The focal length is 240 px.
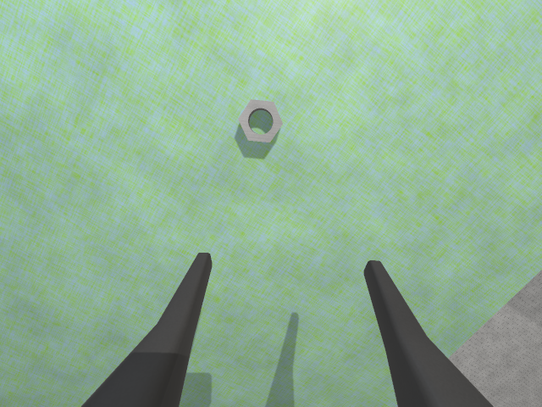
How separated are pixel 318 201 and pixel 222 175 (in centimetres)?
9.6

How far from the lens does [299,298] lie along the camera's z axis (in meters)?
0.267

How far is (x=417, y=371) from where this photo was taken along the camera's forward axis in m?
0.089

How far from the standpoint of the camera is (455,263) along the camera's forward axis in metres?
0.259

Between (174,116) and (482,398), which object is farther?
(174,116)

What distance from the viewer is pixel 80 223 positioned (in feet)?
0.781

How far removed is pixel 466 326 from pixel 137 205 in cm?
38.6

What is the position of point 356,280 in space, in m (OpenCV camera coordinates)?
(0.092, 0.083, 0.262)

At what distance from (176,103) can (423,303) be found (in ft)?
1.077

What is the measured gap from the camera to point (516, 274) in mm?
264

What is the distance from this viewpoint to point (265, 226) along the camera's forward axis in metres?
0.243

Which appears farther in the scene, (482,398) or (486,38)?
(486,38)

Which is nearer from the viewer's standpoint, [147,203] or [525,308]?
[147,203]

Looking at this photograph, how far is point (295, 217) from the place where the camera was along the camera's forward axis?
9.49 inches

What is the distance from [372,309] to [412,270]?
6.2 cm

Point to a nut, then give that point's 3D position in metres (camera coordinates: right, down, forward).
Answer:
[250,109], at (-0.017, -0.076, 0.197)

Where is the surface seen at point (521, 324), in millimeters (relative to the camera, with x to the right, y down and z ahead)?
(1280, 617, 1241)

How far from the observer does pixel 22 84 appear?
0.667 ft
